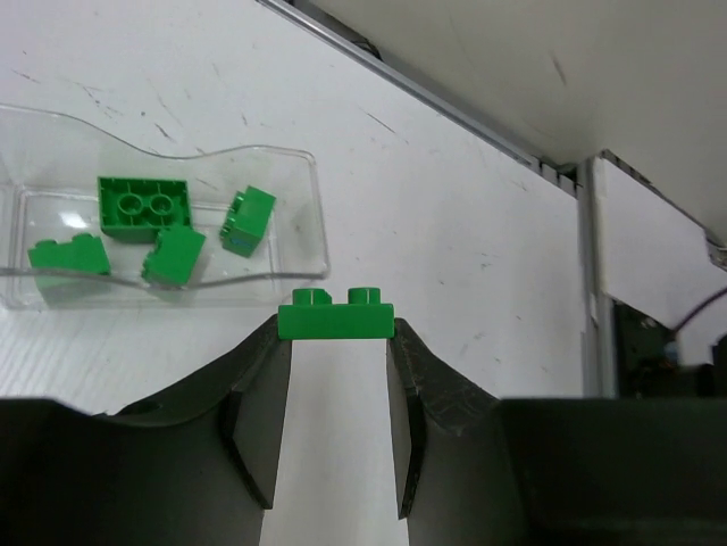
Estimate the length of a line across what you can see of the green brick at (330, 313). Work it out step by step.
Actual size ≈ 3.2 cm
Endpoints: (278, 314), (393, 312)
Size in pixels = √((393 − 278)² + (314 − 312)²) = 115 px
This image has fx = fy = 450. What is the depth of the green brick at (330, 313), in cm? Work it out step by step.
Depth = focal length × actual size / size in pixels = 450 × 3.2 / 115 = 12.5 cm
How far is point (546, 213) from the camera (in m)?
0.48
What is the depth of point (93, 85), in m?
0.29
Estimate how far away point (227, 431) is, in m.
0.08
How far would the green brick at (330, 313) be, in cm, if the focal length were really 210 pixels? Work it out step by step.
Depth = focal length × actual size / size in pixels = 210 × 3.2 / 115 = 5.8 cm
